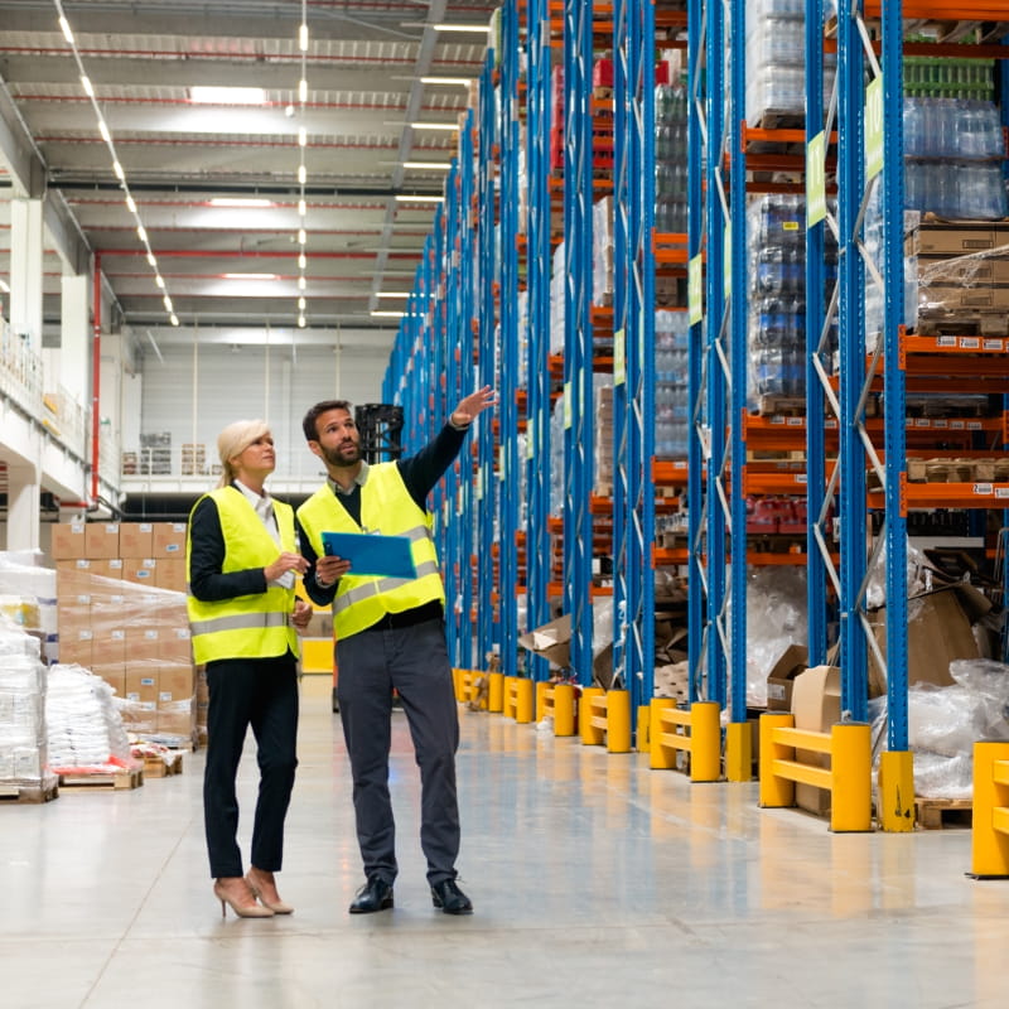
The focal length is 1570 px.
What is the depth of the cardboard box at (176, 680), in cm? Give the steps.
Opposite edges: (176, 663), (176, 702)
Actual span ~ 29.7 cm
Span in pixels = 702 - 663 = 39 px
Depth = focal length * actual span / span in pixels = 1570 * 29.7 / 39 = 1195.6 cm
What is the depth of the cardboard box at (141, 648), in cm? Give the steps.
Opposite edges: (141, 628), (141, 663)
Actual span ~ 26.5 cm
Span in pixels = 663 - 628 = 35 px
Depth = focal length * actual span / span in pixels = 1570 * 26.5 / 35 = 1188.7 cm
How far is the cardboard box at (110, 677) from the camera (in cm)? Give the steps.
Opposite edges: (120, 662), (120, 696)
Actual span ~ 25.8 cm
Span in pixels = 696 - 662 = 34 px
Depth = focal length * actual span / span in pixels = 1570 * 25.8 / 34 = 1191.4 cm
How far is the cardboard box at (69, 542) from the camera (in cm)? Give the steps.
Opposite edges: (67, 522), (67, 560)
Actual span ~ 29.2 cm
Span in pixels = 560 - 522 = 38 px
Depth = focal length * actual span / span in pixels = 1570 * 29.2 / 38 = 1206.4 cm
